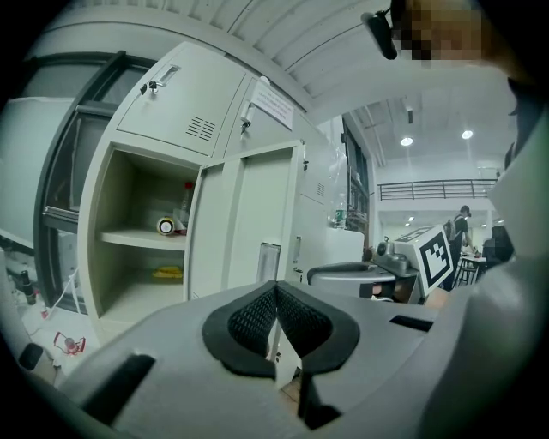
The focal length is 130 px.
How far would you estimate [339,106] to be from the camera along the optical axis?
1115mm

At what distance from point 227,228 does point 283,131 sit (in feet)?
1.554

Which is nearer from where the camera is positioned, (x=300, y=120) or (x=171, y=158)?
(x=171, y=158)

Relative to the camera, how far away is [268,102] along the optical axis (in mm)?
428

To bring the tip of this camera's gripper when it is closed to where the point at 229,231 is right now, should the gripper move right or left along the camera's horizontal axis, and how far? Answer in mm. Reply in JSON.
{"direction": "left", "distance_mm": 87}

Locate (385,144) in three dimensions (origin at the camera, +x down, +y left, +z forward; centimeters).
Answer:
(-286.7, -443.2, 380.3)

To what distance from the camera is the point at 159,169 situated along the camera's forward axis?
336mm

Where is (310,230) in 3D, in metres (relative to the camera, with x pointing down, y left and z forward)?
(0.065, -0.168, 0.588)

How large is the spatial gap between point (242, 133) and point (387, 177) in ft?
20.739

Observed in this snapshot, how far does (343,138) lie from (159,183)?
9.206ft

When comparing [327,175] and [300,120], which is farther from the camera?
[327,175]

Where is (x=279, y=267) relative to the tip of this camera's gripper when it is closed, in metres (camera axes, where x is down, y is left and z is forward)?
(0.014, 0.001, 0.055)

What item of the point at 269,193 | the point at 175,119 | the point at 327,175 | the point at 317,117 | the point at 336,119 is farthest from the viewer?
the point at 336,119

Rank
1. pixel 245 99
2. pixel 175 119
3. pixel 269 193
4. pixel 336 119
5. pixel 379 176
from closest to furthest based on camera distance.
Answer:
pixel 269 193 < pixel 175 119 < pixel 245 99 < pixel 336 119 < pixel 379 176

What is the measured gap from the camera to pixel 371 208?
4332mm

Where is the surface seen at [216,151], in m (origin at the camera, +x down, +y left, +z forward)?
(-0.179, 0.158, 0.317)

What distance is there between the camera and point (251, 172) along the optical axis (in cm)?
22.2

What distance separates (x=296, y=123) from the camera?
537 mm

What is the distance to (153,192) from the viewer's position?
46.7cm

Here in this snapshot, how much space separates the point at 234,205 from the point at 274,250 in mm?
109

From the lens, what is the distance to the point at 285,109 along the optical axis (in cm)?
48.8

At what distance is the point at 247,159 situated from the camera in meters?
0.231

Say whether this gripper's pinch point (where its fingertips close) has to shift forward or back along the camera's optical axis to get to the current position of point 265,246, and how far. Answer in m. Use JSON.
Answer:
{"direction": "forward", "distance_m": 0.075}

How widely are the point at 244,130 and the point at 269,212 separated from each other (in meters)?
0.337

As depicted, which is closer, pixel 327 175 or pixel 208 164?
pixel 208 164

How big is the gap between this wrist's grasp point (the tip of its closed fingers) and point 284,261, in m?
0.053

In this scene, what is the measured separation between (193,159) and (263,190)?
225 millimetres
